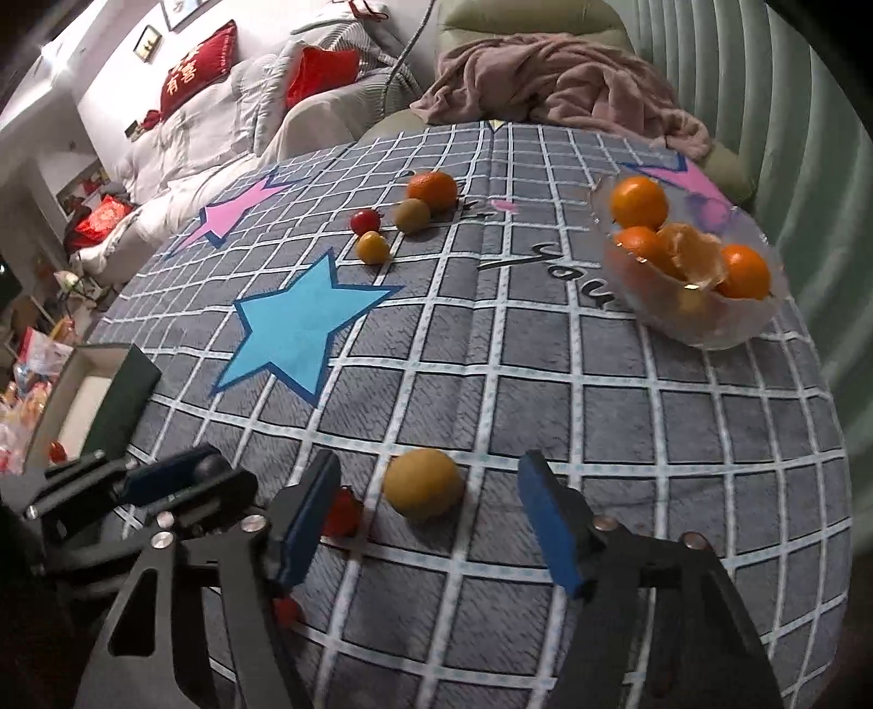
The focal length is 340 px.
If the camera's far clipping plane were pulled steadily inward, which of the red tomato near (368, 220) or the tan round fruit near (423, 483) would get clipped first? -> the red tomato
Comparing closeness to the camera, which of these claims is a mistake: the red tomato near (368, 220) is nearer or the tan round fruit near (423, 483) is nearer? -> the red tomato is nearer
